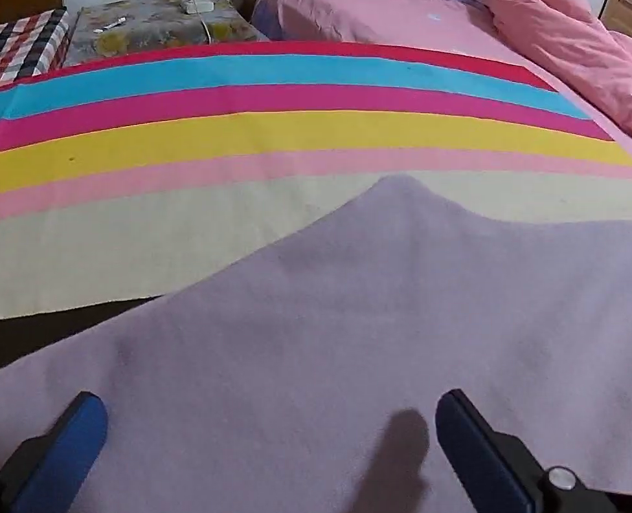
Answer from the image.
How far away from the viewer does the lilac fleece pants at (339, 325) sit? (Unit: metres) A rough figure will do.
~0.13 m
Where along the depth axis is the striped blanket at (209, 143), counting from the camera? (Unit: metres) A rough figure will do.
~0.22 m
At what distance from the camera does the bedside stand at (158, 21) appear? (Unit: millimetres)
~912 mm
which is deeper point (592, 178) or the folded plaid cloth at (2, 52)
The folded plaid cloth at (2, 52)
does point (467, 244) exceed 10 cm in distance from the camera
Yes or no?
Yes
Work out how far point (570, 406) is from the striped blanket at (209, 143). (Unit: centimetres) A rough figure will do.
~22 cm
